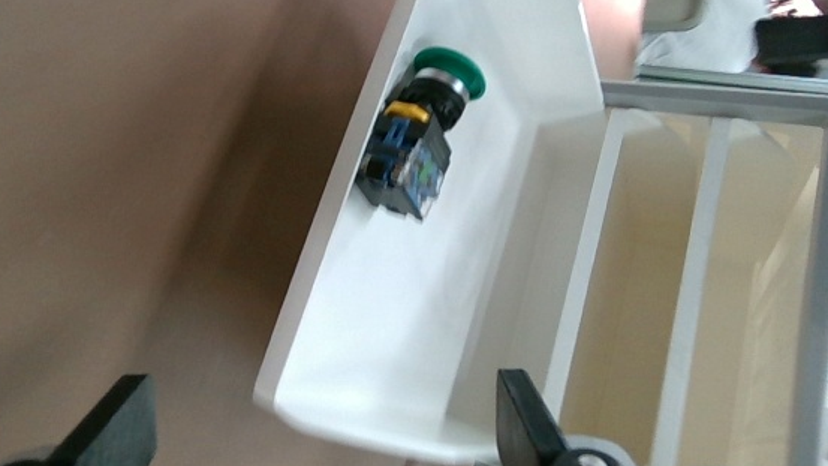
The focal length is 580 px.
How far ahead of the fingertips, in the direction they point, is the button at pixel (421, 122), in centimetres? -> 12.4 centimetres forward.
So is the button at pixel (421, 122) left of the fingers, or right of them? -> Should be right.
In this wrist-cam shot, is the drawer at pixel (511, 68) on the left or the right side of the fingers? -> Hmm, right.
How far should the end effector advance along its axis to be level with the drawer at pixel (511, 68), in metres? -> Still 0.256 metres.
